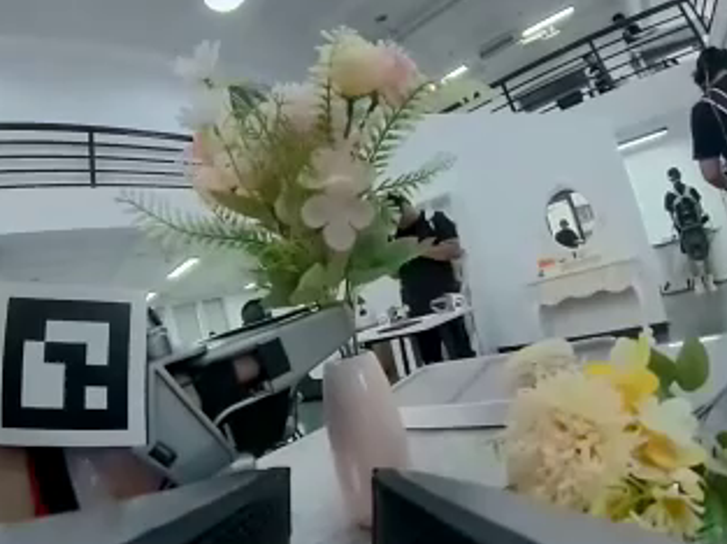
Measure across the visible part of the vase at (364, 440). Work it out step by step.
Real size ~ 5.5 cm
Edge pixels: (329, 449), (406, 430)
Size in the image = sqrt((406 - 329)**2 + (449 - 430)**2) = 79 px
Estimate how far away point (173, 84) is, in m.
4.12
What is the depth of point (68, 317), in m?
0.12
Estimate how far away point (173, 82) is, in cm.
412.9
